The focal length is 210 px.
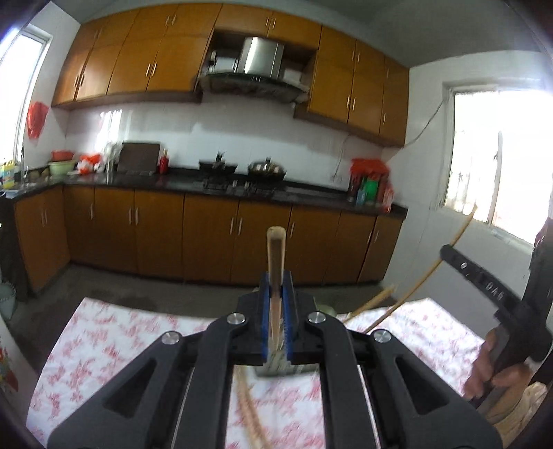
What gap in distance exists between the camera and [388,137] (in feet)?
5.718

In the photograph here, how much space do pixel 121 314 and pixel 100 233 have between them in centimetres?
130.3

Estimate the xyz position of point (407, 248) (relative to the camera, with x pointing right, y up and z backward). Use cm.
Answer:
(126.9, -22.4, -174.7)

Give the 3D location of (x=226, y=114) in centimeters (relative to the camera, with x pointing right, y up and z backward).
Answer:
(-44.3, 102.0, -172.3)

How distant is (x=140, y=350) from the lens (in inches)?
12.50

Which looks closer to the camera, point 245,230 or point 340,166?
point 245,230

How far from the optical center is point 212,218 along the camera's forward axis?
142.6 centimetres

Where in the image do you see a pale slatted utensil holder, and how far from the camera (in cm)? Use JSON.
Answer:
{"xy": [277, 368], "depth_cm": 33.5}

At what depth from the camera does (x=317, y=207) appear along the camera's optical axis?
1579 mm

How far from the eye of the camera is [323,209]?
1597 millimetres

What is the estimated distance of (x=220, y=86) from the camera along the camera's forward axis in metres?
1.455

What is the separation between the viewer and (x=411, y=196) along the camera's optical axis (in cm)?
174.3

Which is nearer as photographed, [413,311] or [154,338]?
[154,338]

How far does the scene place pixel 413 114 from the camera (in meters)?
1.630

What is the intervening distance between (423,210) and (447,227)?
1.039ft

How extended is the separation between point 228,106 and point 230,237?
3.934 feet

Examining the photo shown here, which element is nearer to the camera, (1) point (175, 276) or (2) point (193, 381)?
(2) point (193, 381)

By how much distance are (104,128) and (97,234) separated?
1117 mm
